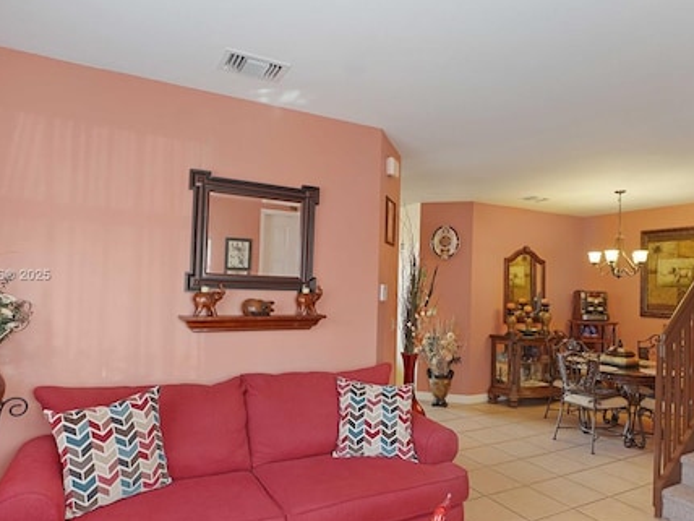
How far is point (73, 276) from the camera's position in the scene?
2506mm

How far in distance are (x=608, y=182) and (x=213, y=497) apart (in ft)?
15.1

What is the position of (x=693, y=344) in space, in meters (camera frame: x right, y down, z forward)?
(2.31, 0.56, 3.08)

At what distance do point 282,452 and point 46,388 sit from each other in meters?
1.18

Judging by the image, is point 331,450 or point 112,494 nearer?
point 112,494

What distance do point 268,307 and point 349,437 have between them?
90cm

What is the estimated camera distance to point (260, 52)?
2378mm

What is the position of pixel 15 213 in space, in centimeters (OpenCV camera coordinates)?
(-164, -23, 241)

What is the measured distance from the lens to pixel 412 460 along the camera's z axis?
2.49m

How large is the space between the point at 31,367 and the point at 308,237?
163cm

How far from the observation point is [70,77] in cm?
254

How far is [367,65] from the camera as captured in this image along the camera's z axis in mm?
2448

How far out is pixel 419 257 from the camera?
6.16 meters

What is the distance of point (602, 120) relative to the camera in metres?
3.09

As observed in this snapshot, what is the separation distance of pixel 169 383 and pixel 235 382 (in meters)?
0.37

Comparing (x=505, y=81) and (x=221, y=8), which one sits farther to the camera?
(x=505, y=81)

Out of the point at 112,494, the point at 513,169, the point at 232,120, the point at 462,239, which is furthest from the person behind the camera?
the point at 462,239

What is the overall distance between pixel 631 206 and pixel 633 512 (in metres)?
4.36

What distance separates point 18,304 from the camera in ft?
7.10

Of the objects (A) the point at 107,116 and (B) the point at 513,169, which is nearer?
(A) the point at 107,116

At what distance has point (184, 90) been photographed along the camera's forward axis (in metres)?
2.78

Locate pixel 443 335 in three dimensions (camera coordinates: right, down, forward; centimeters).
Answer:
(120, 93, 580)

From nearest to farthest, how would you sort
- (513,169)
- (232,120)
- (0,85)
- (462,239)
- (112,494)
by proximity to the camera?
(112,494) → (0,85) → (232,120) → (513,169) → (462,239)
